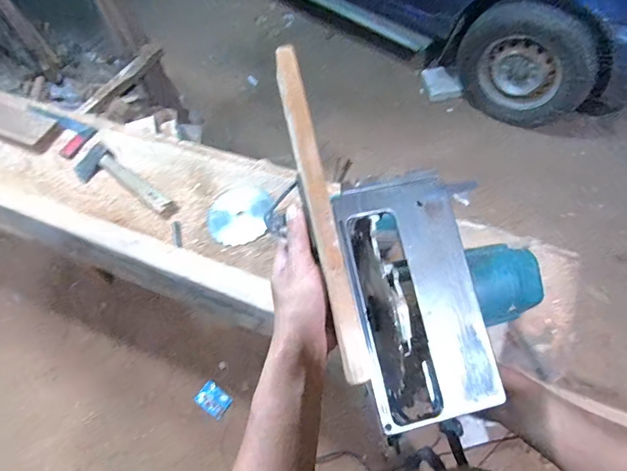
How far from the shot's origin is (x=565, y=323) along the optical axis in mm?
805

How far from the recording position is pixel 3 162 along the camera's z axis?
128.8cm

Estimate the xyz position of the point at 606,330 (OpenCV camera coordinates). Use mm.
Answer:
(1091, 352, 1476)

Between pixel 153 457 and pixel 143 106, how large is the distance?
4.614ft

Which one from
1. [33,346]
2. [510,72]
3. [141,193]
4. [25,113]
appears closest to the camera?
[141,193]

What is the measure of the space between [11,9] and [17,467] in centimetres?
210.2

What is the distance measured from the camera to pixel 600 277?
5.744ft

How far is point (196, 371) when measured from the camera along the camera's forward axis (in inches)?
57.55

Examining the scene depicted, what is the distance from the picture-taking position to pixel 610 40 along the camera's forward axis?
5.235ft

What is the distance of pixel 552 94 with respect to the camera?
1971mm

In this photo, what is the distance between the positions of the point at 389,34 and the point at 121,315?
2.042 m

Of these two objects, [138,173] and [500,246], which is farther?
[138,173]

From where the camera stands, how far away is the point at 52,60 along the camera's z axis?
2.248 metres

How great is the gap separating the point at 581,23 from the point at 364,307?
182.6cm

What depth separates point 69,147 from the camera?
3.985ft

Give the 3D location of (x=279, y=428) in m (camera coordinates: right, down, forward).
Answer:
(-0.027, 0.160, 0.337)

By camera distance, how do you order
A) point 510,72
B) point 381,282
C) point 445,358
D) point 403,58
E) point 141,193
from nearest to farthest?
point 445,358, point 381,282, point 141,193, point 510,72, point 403,58

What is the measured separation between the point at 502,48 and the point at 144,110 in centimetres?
170.6

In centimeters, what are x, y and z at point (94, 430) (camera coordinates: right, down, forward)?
(-75.4, 67.5, 142.4)

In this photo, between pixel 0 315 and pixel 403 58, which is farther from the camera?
pixel 403 58

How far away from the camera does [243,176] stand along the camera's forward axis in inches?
42.22

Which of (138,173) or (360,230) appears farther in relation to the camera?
(138,173)

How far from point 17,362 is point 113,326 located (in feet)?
1.359
